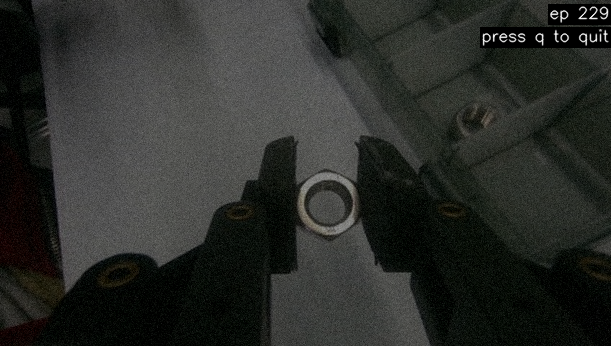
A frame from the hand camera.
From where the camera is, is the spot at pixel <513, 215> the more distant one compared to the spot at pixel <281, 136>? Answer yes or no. no
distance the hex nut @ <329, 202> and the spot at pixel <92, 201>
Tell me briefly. 14.7 centimetres
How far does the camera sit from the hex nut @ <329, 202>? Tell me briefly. About 16.3 centimetres from the camera.
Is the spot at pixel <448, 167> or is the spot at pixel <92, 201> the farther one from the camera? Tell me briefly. The farther one is the spot at pixel <92, 201>.
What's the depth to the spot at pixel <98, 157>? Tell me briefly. 20.5 centimetres from the camera.
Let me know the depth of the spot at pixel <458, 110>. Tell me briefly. It's roughly 16.7 centimetres from the lens.
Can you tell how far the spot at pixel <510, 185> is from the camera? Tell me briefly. It's 14.8 centimetres away.
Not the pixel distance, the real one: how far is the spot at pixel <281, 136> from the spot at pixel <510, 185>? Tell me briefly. Just about 12.0 centimetres.
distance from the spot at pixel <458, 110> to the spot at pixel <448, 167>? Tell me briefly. About 6.2 centimetres, straight-line.
